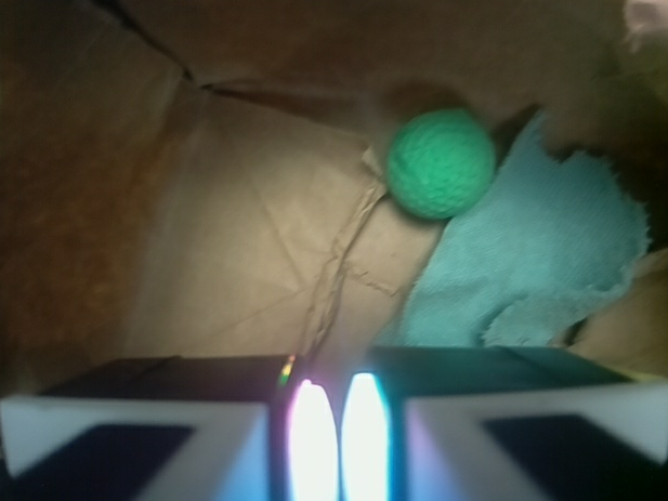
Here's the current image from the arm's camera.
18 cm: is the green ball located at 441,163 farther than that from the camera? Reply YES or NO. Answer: NO
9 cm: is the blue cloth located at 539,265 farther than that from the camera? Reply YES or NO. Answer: YES
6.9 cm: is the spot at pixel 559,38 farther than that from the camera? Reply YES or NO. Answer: YES
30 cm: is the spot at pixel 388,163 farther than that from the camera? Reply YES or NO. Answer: NO
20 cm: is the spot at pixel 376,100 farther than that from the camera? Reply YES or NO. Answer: NO
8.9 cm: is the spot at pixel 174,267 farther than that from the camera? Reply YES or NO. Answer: YES
